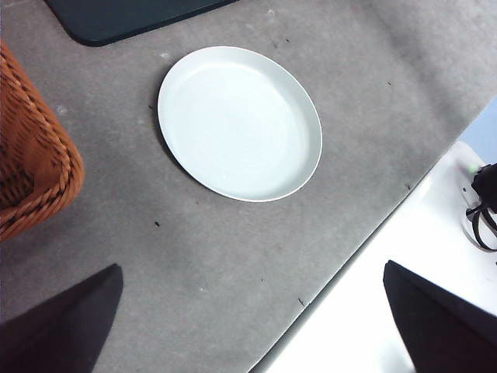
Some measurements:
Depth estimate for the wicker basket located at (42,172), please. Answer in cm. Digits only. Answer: 27.4
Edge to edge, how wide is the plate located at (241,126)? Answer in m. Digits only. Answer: 0.188
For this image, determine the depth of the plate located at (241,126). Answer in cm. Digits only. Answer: 39.4
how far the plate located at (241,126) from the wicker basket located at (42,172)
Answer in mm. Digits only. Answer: 200
